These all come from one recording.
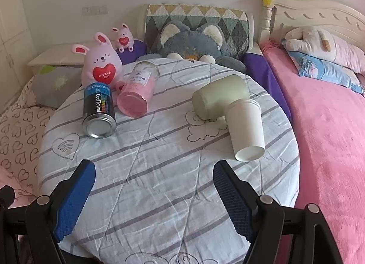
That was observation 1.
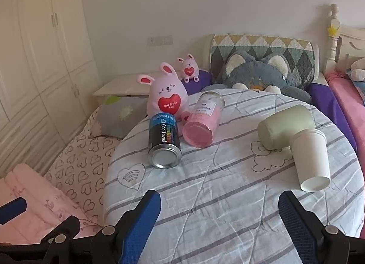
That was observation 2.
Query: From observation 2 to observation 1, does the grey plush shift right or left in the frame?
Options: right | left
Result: left
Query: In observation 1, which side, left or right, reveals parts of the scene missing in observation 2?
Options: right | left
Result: right
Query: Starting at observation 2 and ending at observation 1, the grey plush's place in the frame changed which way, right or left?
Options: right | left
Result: left
